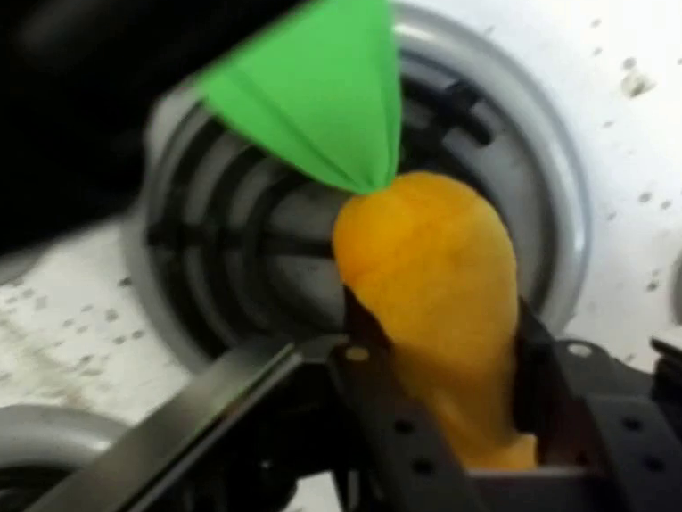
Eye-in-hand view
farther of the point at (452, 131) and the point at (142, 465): The point at (452, 131).
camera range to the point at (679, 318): 19.6 cm.
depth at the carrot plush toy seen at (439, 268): 13.6 cm.
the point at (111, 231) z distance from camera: 20.5 cm.
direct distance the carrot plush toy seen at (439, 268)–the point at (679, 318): 10.1 cm.
